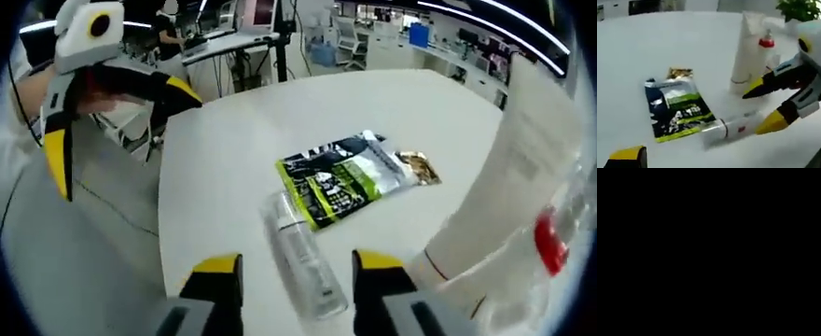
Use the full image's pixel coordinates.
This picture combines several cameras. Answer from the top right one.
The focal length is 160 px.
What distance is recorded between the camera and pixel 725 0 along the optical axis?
125.08 inches

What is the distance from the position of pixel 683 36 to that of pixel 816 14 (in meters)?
0.908

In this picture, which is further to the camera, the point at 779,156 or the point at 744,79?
the point at 744,79

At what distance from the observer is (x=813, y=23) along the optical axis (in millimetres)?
154

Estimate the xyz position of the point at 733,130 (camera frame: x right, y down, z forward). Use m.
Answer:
(0.039, 0.077, 0.247)

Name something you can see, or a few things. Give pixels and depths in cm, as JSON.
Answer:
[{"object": "potted plant", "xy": [799, 6], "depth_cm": 83.8}, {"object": "small gold packet", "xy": [678, 74], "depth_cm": 39.4}, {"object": "small red-capped bottle", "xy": [766, 50], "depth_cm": 30.7}, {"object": "tall white tube", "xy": [744, 52], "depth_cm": 29.5}]

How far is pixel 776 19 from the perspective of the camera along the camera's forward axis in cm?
147.7

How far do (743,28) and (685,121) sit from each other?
201 mm

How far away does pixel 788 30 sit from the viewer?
3.090 feet

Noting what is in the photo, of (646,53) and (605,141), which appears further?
(646,53)

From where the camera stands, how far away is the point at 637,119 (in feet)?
0.867

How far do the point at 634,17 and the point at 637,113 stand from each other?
0.852 metres

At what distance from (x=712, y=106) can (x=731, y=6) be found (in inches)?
131.13

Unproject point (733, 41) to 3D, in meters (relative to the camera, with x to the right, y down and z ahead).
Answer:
(0.104, -0.186, 0.649)

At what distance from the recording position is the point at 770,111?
31.9 cm

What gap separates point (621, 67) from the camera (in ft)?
1.285

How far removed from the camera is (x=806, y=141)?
251 millimetres

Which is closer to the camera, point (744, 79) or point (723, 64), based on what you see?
point (744, 79)
